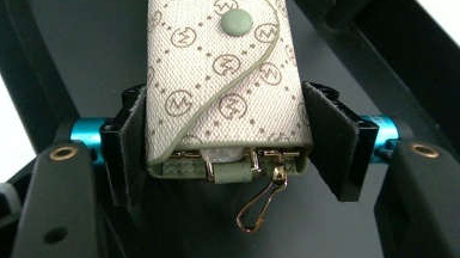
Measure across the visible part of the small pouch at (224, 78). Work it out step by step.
Physical size ≈ 5.0 cm
Edge pixels: (148, 78), (299, 78)
Apparent size = 299 − 148 = 151 px
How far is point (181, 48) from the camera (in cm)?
8.5
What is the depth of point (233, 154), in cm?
8.0
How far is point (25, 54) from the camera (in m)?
0.12
